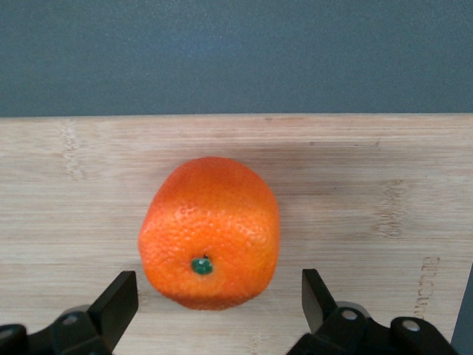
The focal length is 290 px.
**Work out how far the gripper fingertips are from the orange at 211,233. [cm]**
Around 6.6 cm to the orange at 211,233.

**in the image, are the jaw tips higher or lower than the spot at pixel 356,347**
In the image, the jaw tips appear higher than the spot at pixel 356,347.

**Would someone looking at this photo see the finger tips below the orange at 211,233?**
Yes.

